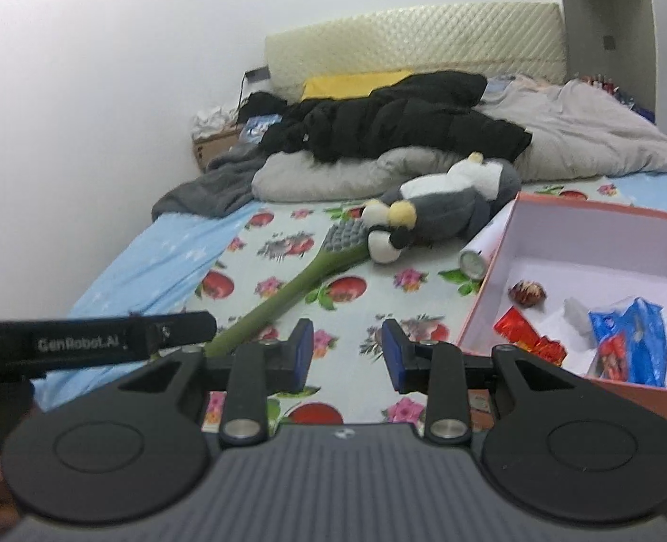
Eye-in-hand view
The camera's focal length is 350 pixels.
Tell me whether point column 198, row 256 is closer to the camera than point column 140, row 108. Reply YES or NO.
YES
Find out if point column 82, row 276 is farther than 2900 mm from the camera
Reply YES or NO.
NO
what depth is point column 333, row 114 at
881 mm
